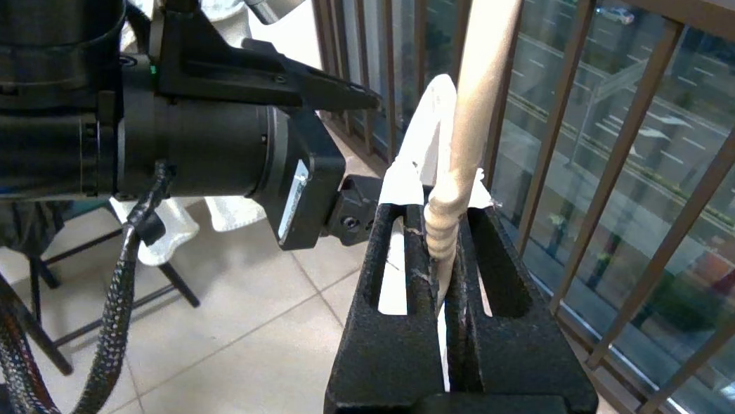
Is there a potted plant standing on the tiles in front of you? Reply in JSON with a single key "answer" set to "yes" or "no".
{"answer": "no"}
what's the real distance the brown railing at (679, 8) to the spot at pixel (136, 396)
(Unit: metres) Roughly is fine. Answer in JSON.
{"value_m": 1.55}
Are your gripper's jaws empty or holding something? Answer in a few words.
holding something
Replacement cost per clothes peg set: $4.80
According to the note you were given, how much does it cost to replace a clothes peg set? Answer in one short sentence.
A replacement clothes peg set costs $4.80.
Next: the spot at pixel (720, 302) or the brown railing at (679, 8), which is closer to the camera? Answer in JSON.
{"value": "brown railing at (679, 8)"}
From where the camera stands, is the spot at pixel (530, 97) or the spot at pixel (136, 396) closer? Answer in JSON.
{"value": "spot at pixel (530, 97)"}
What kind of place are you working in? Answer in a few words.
a tiled balcony
